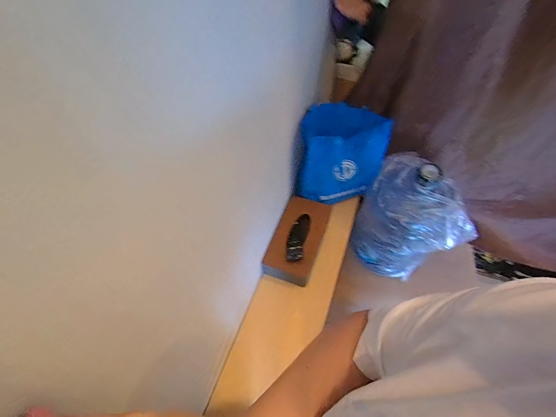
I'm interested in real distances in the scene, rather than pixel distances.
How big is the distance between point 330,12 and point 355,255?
74.9 centimetres

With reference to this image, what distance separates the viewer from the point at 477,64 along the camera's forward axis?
77.9cm

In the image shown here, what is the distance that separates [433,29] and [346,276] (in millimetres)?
736

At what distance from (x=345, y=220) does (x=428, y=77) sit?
463 mm

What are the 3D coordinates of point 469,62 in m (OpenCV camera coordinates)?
(0.456, -0.347, 0.766)

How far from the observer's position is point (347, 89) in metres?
1.177

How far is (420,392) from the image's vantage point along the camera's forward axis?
250 millimetres

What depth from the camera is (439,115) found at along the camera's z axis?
3.359ft

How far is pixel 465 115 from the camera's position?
3.264ft

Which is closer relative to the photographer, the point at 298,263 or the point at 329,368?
the point at 329,368

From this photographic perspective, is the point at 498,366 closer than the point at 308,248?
Yes

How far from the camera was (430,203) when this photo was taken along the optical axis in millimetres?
842

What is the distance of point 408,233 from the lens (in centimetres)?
87.5

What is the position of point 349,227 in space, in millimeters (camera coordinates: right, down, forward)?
(215, 58, 968)

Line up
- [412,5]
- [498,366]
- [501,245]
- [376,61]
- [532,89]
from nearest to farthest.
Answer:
1. [498,366]
2. [412,5]
3. [532,89]
4. [376,61]
5. [501,245]

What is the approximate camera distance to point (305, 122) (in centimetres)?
86.1

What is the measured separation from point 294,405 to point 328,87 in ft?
3.224

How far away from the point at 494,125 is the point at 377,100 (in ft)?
1.240

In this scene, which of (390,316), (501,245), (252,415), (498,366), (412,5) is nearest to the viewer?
(498,366)

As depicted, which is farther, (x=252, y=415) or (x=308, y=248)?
(x=308, y=248)

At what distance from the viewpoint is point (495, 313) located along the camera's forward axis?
0.234m

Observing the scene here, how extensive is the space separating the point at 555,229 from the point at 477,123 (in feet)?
2.116

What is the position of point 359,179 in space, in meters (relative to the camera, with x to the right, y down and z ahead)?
(0.241, -0.086, 0.952)
